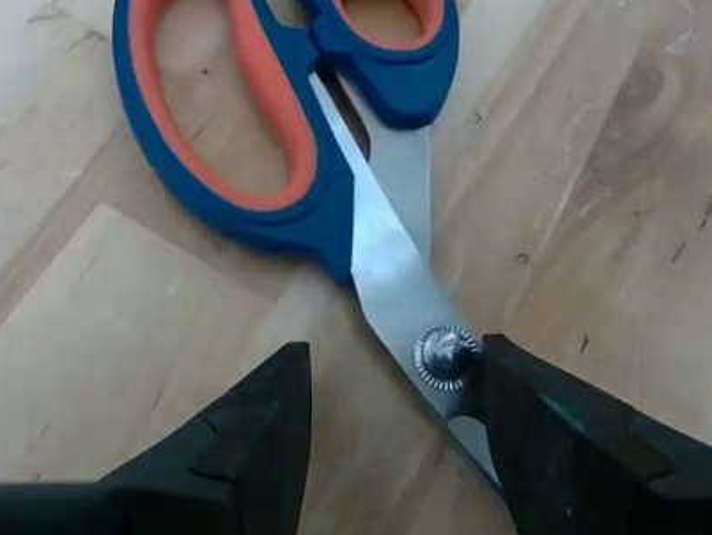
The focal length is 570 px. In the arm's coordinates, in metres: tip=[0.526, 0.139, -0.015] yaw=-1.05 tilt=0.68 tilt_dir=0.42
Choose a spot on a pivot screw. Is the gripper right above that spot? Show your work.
Pivot screw: at (443, 355)
Spot straight below the gripper: (392, 361)
Gap right in the image: about 0.003 m
Gap up in the image: about -0.003 m
Image right, in the arm's axes = (cos(yaw), sin(yaw)) = (cos(-1.05), sin(-1.05)) = (0.498, -0.867)
Image up, in the arm's axes = (-sin(yaw), cos(yaw)) = (0.867, 0.498)
Move = gap right * image right + gap up * image up = 0.003 * (0.498, -0.867) + (-0.003) * (0.867, 0.498) = (-0.001, -0.004) m
Goal = tip + move = (0.526, 0.139) + (-0.001, -0.004) = (0.525, 0.135) m
Distance to move = sqrt((-0.001)^2 + (-0.004)^2) = 0.004 m
Lined up (within 0.02 m)? 0.004 < 0.02, so yes
